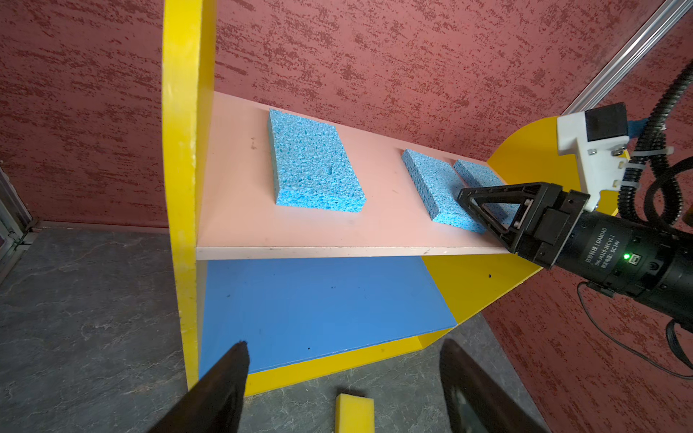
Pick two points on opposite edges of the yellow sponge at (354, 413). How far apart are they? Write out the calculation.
Actual size ~ 7.5 cm
Edges: (335, 413), (374, 413)
Size in the image = 374 - 335 = 39 px
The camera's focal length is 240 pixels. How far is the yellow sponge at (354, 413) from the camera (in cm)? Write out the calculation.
Distance from the camera = focal length * actual size / size in the image = 240 * 7.5 / 39 = 46.2 cm
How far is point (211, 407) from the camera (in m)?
0.069
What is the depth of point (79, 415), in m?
0.348
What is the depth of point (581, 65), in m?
0.577
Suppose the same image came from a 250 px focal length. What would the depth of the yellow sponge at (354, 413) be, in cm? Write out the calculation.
Distance from the camera = focal length * actual size / size in the image = 250 * 7.5 / 39 = 48.1 cm
